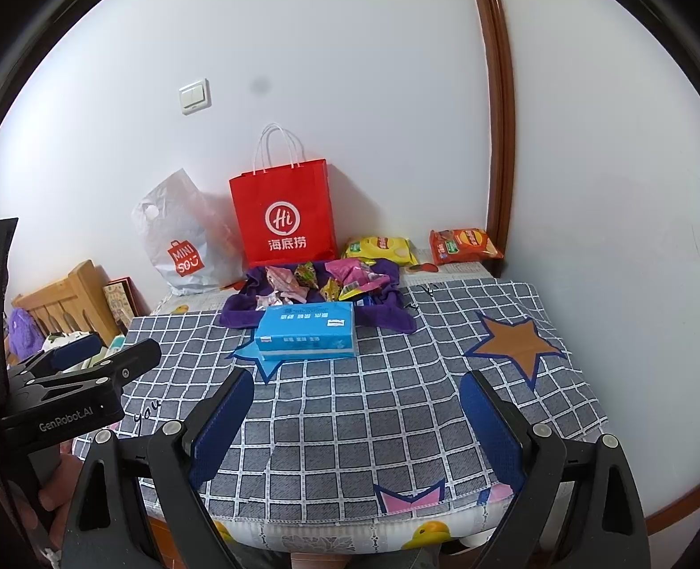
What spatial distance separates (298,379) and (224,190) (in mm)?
553

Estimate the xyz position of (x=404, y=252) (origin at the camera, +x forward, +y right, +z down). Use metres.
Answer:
(0.683, 0.139, -0.081)

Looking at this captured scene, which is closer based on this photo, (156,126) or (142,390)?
(142,390)

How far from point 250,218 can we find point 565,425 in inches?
28.78

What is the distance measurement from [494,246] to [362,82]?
0.55 metres

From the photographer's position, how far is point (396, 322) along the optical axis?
0.47 metres

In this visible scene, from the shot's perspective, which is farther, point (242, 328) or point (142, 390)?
point (242, 328)

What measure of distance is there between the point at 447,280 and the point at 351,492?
484 millimetres

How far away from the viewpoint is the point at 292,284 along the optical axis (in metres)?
0.54

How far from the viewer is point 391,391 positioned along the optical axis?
0.36m

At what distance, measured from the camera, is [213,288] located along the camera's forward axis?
66.7cm

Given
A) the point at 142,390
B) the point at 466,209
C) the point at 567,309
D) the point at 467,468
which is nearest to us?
the point at 467,468

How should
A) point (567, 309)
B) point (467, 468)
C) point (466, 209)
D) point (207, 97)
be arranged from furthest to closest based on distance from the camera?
point (466, 209) > point (207, 97) > point (567, 309) > point (467, 468)

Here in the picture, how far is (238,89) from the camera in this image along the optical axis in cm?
52.0

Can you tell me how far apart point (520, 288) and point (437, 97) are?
51.7 cm

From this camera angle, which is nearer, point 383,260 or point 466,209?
point 383,260

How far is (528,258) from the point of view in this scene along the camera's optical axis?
0.60 meters

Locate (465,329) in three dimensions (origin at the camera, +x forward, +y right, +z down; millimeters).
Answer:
(449, 204, 79)

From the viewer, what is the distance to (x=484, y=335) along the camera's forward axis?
427mm

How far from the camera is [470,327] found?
45.3cm

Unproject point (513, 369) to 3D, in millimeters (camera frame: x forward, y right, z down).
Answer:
(347, 247, 127)

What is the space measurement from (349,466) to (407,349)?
214 millimetres

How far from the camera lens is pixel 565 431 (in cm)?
23.7
